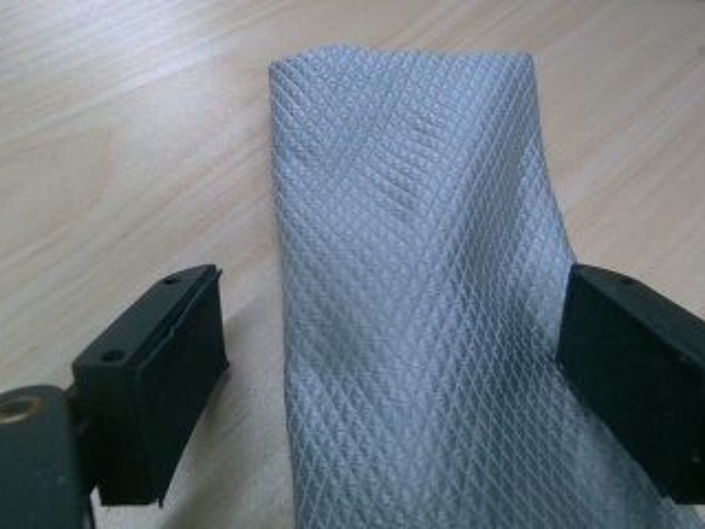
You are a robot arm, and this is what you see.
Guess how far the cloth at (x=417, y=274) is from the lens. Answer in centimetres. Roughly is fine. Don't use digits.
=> Nine centimetres.
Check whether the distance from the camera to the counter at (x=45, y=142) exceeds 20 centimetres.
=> Nope.
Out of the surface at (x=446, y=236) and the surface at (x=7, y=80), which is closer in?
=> The surface at (x=446, y=236).
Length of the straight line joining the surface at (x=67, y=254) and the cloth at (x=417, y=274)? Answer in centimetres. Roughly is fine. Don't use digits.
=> Nine centimetres.
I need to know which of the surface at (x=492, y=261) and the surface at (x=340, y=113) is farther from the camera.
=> The surface at (x=340, y=113).
